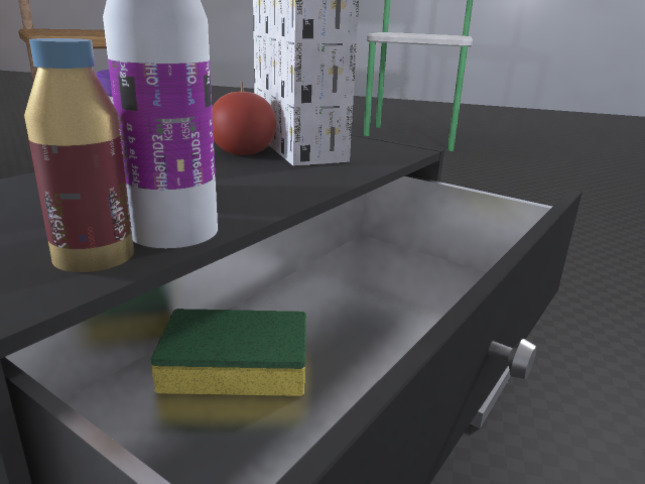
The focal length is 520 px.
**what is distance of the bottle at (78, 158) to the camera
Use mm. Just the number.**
283

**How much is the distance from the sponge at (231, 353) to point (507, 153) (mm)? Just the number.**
2150

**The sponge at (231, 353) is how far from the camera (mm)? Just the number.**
396

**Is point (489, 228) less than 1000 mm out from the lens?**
yes

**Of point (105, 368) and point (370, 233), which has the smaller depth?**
point (105, 368)

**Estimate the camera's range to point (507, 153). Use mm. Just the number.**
2300

